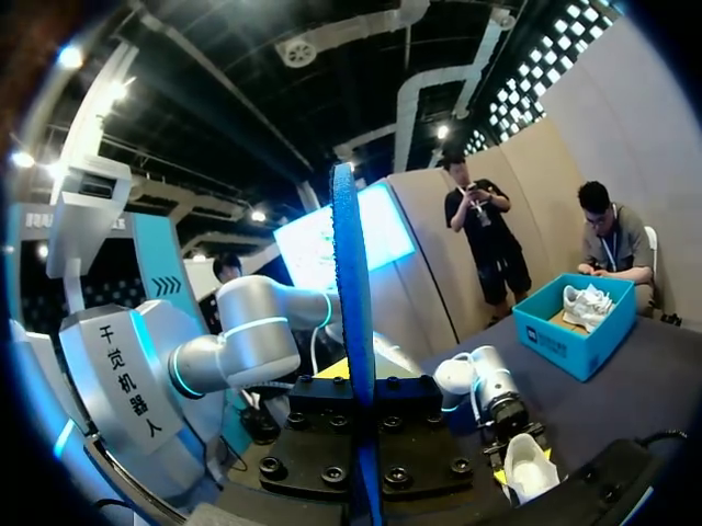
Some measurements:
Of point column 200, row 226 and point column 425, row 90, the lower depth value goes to point column 425, row 90.
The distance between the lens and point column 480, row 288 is 2.03 meters.
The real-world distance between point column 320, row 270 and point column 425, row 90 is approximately 4.14 meters.
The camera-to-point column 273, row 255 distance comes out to 2.41 meters.
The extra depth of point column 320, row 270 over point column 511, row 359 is 1.26 meters.
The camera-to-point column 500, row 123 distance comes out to 3.59 meters.
